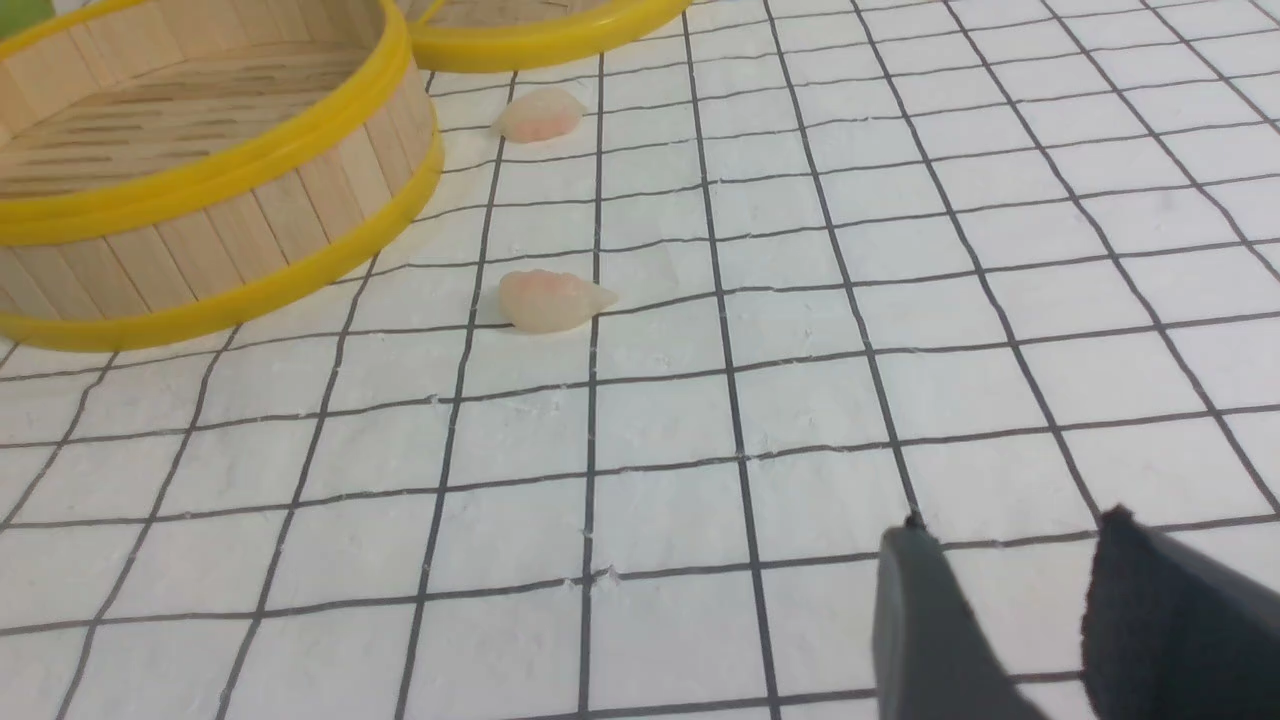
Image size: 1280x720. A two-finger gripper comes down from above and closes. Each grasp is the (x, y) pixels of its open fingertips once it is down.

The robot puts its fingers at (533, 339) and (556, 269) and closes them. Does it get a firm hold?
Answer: Yes

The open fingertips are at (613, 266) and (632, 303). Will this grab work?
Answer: No

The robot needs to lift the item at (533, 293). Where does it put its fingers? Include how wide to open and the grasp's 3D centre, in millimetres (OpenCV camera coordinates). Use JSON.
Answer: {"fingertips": [[533, 346], [556, 263]], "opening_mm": 50, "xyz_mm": [-43, -29, 349]}

